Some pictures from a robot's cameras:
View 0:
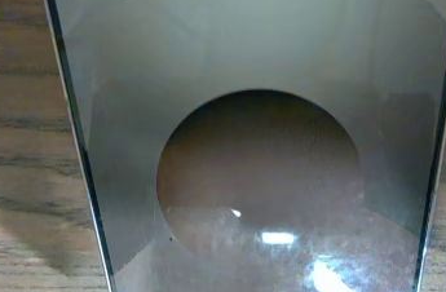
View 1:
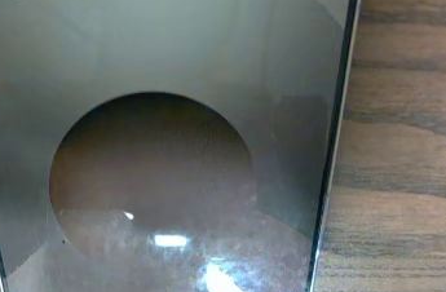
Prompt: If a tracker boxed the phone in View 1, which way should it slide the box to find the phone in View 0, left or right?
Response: Right

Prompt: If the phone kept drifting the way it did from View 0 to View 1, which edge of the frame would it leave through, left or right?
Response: Left

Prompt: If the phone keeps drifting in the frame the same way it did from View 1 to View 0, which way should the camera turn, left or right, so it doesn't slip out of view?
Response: Right

